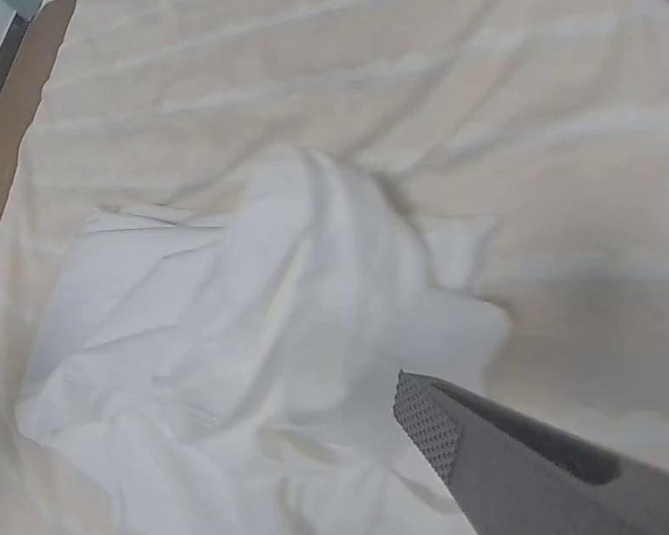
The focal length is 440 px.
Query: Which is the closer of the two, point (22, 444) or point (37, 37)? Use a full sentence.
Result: For point (22, 444) versus point (37, 37), closer to the camera is point (22, 444).
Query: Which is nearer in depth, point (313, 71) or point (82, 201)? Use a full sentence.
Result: Between point (313, 71) and point (82, 201), the one closer to the camera is point (313, 71).
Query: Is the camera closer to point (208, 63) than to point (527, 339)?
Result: No
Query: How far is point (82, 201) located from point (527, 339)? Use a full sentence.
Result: Between point (82, 201) and point (527, 339), the distance is 0.400 metres.
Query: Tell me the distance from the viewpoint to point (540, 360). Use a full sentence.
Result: The distance from the camera to point (540, 360) comes out to 0.229 metres.
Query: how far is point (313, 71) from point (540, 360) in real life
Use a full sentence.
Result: The segment joining point (540, 360) and point (313, 71) has a length of 0.246 metres.
